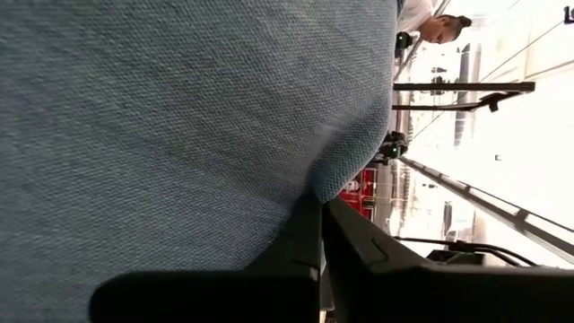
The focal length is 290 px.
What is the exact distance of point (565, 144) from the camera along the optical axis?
191.1 centimetres

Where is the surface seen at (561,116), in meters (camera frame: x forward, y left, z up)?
(2.000, -1.914, 0.319)

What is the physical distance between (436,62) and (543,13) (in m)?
0.863

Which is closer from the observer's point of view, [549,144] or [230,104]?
[230,104]

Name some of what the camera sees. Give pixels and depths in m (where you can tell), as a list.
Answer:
- person (445, 26)
- denim (179, 107): 0.087 m

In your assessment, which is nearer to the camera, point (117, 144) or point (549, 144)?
point (117, 144)

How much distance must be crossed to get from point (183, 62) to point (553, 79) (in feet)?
9.638

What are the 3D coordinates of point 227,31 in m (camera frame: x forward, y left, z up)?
(0.082, 0.017, 0.037)

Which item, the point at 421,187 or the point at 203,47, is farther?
the point at 421,187

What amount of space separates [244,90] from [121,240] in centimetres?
6.4

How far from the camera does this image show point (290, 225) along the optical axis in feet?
0.253

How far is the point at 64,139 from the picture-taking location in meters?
0.083

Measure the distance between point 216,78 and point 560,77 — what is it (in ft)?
9.551

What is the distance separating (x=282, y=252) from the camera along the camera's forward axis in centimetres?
6.3

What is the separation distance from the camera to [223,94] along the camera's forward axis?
0.088m

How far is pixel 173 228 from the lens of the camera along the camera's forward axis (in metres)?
0.099

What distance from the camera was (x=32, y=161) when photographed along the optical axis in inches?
3.29

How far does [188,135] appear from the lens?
90 millimetres
